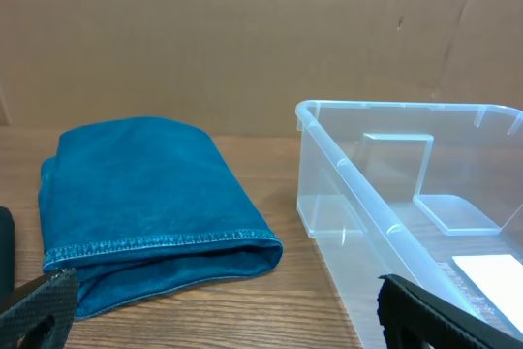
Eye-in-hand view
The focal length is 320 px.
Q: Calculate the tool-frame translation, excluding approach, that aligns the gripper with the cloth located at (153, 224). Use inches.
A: 2.6 inches left, 3.7 inches down.
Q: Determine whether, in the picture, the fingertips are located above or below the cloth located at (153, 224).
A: Below.
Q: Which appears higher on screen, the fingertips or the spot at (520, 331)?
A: The fingertips.
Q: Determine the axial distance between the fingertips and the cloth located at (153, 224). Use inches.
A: 6.5 inches.
